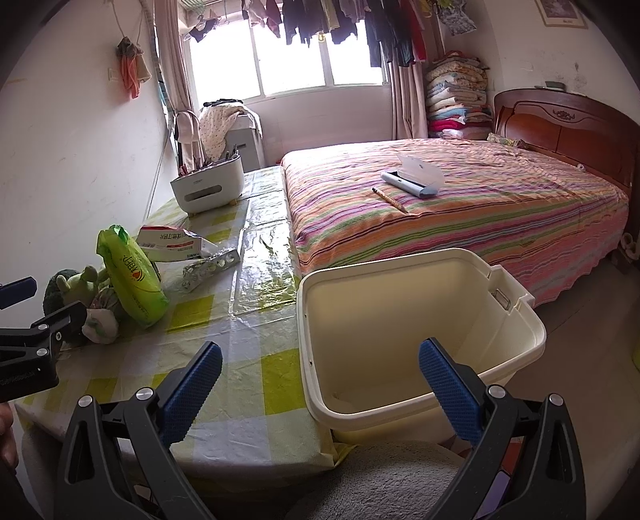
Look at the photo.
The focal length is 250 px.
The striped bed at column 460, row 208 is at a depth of 15 inches.
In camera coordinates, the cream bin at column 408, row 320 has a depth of 12 inches.
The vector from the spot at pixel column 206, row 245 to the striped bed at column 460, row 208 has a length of 17 inches.
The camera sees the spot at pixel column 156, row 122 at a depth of 45 inches.
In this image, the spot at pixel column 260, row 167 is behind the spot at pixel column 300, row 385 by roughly 77 inches.
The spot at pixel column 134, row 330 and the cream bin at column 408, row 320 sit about 14 inches from each other.
